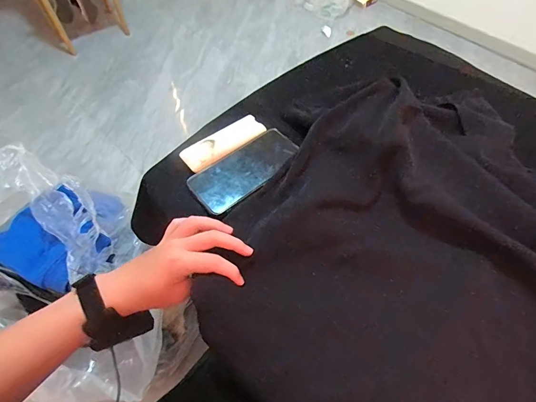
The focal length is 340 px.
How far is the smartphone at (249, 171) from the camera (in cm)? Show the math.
Edges: (198, 200), (290, 139)
Actual size across the view ≈ 16.0 cm
Size in pixels = √((290 - 198)² + (200 - 139)²) = 110 px
Depth = focal length × actual size / size in pixels = 340 × 16.0 / 110 = 49.5 cm
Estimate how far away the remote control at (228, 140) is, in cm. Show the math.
Edges: (185, 164), (257, 121)
Actual size across the view ≈ 12.6 cm
Size in pixels = √((257 - 185)² + (164 - 121)²) = 84 px
Depth = focal length × actual size / size in pixels = 340 × 12.6 / 84 = 51.0 cm
